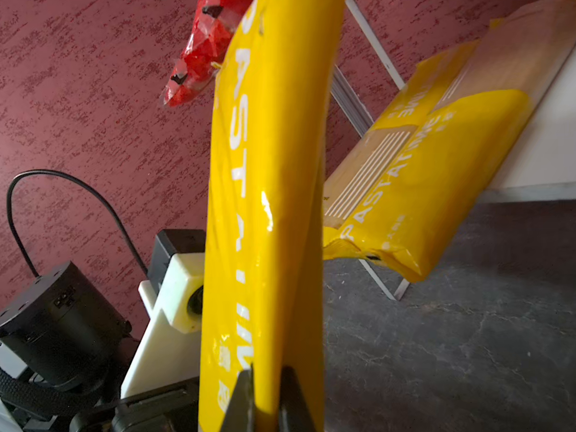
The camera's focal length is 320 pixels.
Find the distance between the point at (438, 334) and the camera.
36.2 cm

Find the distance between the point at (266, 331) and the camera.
7.4 cm

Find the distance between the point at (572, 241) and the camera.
34.2 cm

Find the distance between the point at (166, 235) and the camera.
15.7 cm

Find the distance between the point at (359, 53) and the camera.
72.6 cm

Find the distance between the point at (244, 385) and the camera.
8.6 cm

